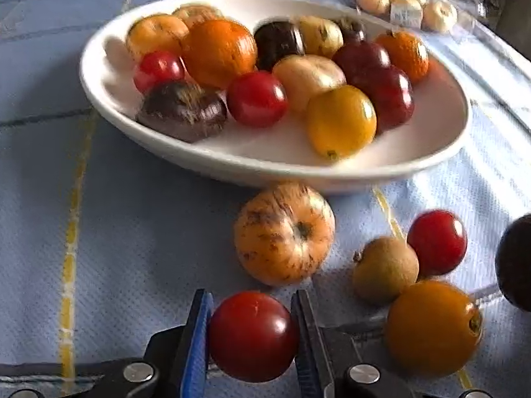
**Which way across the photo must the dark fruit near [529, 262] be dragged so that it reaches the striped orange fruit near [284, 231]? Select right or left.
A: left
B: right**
A

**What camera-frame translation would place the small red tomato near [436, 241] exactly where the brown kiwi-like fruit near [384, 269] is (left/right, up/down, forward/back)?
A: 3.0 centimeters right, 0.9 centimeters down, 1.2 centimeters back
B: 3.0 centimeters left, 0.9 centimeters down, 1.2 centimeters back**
B

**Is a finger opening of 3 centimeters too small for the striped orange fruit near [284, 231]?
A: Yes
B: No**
A

